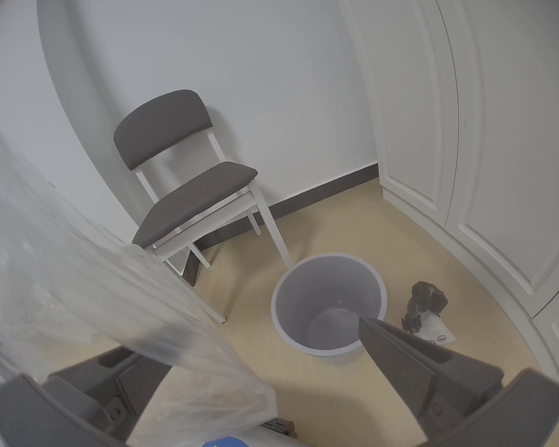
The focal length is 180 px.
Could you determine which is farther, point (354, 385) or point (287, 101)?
point (287, 101)

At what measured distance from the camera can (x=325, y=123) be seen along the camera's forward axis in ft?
2.741

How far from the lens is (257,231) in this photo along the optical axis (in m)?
0.977

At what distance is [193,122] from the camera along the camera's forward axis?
0.617 metres

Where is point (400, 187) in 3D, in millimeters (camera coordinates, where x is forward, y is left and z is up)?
(673, -499, 153)

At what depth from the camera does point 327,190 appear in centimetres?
103.6

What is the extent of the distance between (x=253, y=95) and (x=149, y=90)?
473 millimetres

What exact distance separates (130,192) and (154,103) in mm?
381

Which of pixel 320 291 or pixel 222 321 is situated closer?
pixel 320 291

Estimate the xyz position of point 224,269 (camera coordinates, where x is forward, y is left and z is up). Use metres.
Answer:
(0.863, 0.270, -0.227)

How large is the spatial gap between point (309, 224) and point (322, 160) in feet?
1.141

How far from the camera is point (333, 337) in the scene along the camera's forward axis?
463 mm

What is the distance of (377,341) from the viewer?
69 millimetres

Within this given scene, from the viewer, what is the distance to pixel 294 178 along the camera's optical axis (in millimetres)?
963

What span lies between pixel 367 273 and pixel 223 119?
82.0 centimetres

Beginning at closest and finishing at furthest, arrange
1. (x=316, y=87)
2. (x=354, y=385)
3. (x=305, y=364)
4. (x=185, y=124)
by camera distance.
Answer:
(x=354, y=385), (x=305, y=364), (x=185, y=124), (x=316, y=87)

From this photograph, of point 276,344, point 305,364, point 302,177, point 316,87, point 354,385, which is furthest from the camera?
point 302,177

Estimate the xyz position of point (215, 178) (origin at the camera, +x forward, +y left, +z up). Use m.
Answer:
(0.535, 0.194, 0.138)

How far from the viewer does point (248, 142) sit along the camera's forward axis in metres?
0.821

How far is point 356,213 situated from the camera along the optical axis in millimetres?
864

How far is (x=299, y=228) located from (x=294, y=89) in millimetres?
667

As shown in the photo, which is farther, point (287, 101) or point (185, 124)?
point (287, 101)

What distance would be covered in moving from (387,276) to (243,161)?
79.0 centimetres
